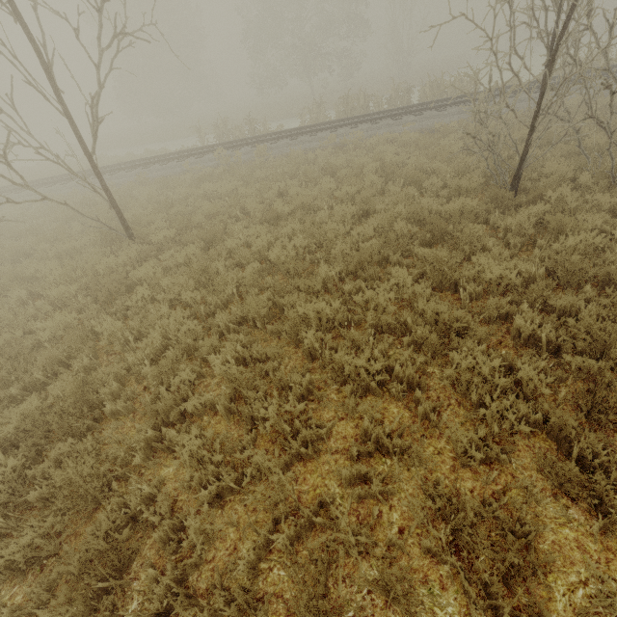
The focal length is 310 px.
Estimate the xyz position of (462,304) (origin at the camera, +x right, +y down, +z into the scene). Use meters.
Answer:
(2.42, -0.07, 4.86)

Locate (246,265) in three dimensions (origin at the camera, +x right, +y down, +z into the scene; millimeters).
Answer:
(-1388, -958, 6887)

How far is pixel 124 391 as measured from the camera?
4590 millimetres

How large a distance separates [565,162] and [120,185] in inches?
690

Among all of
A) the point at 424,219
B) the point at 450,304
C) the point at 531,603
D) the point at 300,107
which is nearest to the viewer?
the point at 531,603

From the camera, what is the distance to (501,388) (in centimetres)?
332

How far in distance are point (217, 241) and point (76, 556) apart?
6595 mm

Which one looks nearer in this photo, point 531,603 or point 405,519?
point 531,603

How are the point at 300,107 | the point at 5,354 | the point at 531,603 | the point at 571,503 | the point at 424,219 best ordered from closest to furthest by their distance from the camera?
the point at 531,603 → the point at 571,503 → the point at 5,354 → the point at 424,219 → the point at 300,107

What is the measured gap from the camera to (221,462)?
11.8 feet

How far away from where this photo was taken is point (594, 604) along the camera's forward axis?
228 centimetres

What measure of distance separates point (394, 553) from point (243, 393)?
93.3 inches

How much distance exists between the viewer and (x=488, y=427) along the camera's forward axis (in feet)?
11.2

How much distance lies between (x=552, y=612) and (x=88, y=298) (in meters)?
8.41

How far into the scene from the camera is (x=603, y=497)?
257 centimetres

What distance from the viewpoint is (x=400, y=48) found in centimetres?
3253

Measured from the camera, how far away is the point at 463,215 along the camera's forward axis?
21.7 ft

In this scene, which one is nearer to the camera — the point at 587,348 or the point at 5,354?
the point at 587,348

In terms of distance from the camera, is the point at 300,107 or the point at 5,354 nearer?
the point at 5,354

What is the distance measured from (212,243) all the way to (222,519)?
21.4 ft

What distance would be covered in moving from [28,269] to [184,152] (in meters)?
12.1
